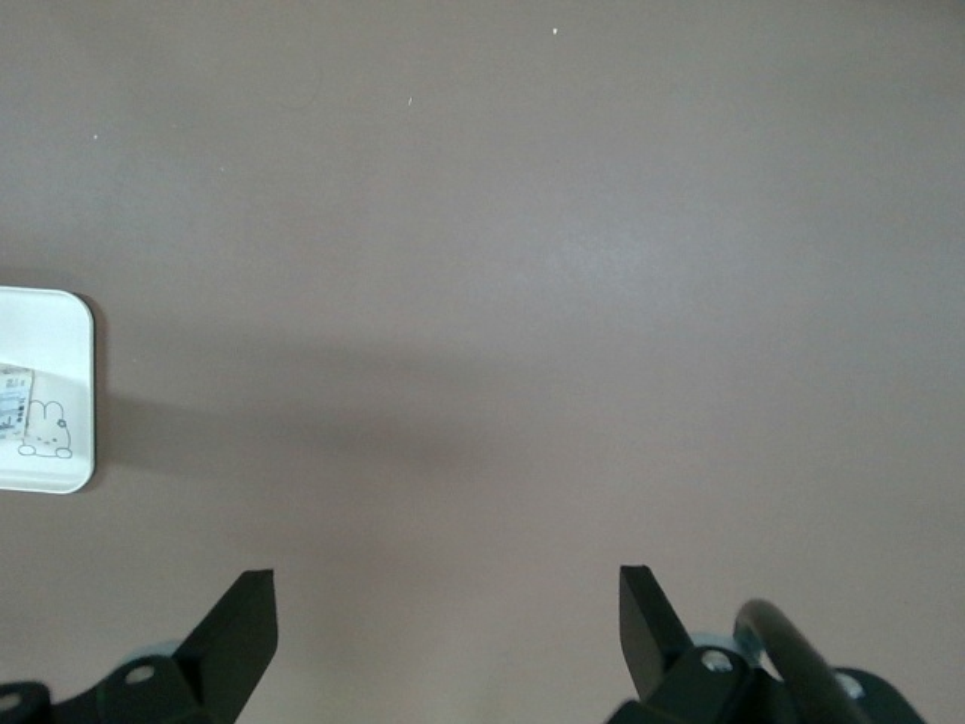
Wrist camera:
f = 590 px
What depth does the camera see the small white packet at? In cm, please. 62.2 centimetres
